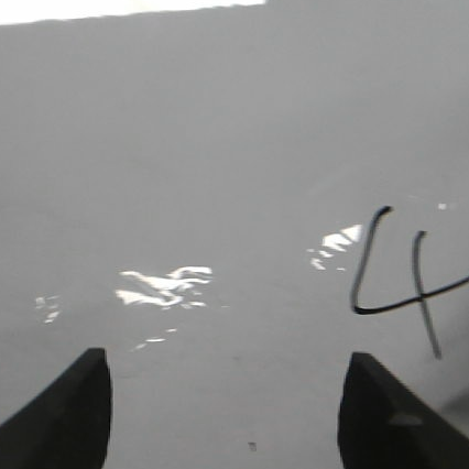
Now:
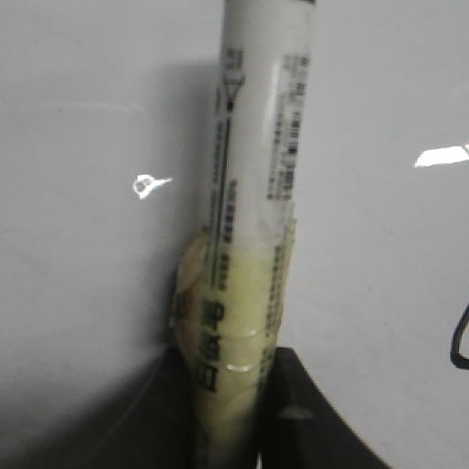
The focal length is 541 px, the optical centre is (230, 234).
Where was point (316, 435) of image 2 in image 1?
on the gripper
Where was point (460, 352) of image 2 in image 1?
[357, 305]
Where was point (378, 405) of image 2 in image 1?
[321, 341]
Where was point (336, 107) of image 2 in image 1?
[274, 184]
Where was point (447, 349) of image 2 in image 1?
[351, 304]
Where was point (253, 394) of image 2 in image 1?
moved
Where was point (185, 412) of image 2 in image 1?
on the gripper
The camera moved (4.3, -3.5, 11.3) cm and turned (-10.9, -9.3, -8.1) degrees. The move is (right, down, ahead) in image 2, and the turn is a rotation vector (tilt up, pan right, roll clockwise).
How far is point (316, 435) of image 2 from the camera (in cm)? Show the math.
Same point in image 1: it moves with the camera, so can't triangulate
Depth by eye ≈ 8.1 cm
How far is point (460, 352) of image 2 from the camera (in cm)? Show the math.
Same point in image 1: (357, 305)
Lens distortion: small
Corrected for the turn = (357, 305) rotated by (10.9, 9.3, 8.1) degrees = (448, 227)
Shift in y = 227 − 352 = -125 px
Pixels from centre = 227 − 234 = -7 px
Depth = (focal length × move down − pixels from centre × move ahead) / shift = (541 × (-3.5) − (-7) × 11.3) / (-125) = (-1893.5 − (-79.1)) / (-125) = -1814.4 / (-125) = 14.5 cm
